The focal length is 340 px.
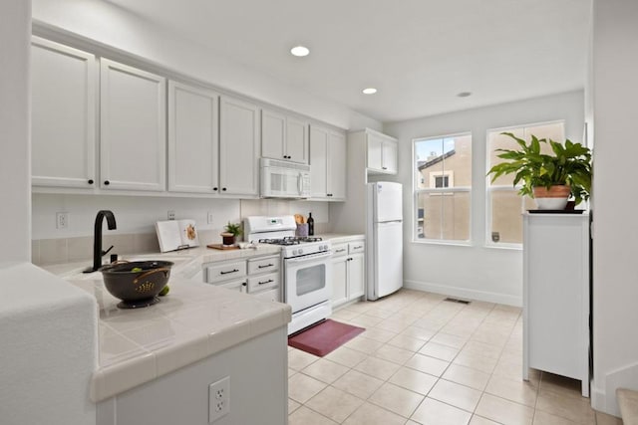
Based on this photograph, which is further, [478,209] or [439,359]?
[478,209]

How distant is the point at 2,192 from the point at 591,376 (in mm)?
3290

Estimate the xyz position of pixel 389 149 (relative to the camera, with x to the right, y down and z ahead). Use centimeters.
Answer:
(107, -95, 518)

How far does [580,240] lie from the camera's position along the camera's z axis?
2.35 meters

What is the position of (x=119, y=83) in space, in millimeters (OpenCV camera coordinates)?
(-1432, -928, 2439)

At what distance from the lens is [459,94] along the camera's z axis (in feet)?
13.5

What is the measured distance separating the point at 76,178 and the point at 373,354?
104 inches

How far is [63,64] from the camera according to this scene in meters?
2.16

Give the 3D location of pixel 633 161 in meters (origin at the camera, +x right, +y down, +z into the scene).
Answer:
(1.91, -0.31, 2.07)

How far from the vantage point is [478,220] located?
15.5 feet

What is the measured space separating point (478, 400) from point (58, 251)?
3.08 meters

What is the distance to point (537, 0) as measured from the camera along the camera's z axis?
2318mm

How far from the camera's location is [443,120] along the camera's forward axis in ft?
16.4

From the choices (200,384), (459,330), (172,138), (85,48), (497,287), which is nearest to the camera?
(200,384)

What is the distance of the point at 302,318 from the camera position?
3475 millimetres

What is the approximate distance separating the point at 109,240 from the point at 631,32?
12.5ft

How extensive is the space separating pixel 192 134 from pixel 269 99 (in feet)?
3.36

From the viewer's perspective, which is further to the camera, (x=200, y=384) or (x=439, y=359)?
(x=439, y=359)

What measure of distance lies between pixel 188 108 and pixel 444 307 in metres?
3.73

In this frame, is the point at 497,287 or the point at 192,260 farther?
the point at 497,287

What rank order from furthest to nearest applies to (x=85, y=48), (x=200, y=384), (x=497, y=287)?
(x=497, y=287), (x=85, y=48), (x=200, y=384)

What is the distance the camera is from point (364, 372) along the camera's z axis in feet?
8.76

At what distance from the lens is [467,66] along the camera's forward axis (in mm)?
3355
